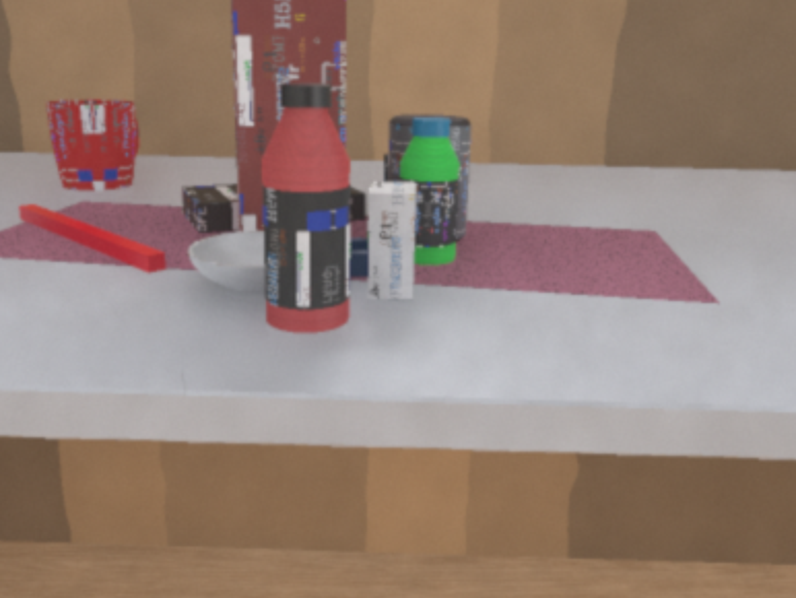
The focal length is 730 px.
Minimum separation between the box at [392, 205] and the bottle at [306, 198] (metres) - 0.026 meters
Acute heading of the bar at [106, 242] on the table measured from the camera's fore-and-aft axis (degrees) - 48°
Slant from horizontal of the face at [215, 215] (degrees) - 90°
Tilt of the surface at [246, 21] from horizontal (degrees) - 90°
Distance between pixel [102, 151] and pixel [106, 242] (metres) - 0.297 meters
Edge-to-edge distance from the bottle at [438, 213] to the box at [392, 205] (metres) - 0.048 meters
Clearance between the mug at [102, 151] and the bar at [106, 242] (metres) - 0.139 meters
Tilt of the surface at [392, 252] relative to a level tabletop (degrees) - 90°
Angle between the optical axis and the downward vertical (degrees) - 71°
